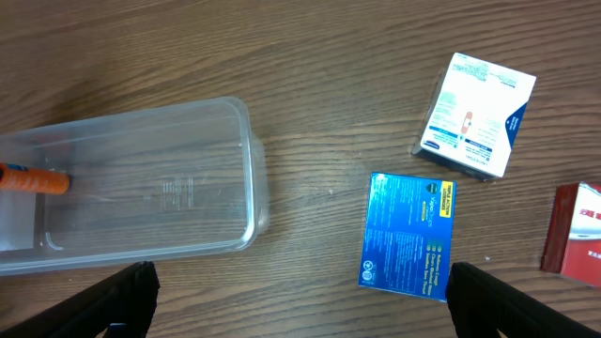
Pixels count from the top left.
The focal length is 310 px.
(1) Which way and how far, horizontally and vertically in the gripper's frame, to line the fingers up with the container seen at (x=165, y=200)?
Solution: Left: 161 mm; down: 117 mm.
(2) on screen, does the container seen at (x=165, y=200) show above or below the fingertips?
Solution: Above.
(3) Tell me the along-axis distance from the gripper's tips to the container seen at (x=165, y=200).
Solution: 244 mm.
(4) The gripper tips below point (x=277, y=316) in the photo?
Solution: No.
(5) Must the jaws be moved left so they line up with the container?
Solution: Yes.
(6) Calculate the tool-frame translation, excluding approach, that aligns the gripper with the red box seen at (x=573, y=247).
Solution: Right: 245 mm; down: 105 mm.
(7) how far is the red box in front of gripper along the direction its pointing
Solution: 146 mm.
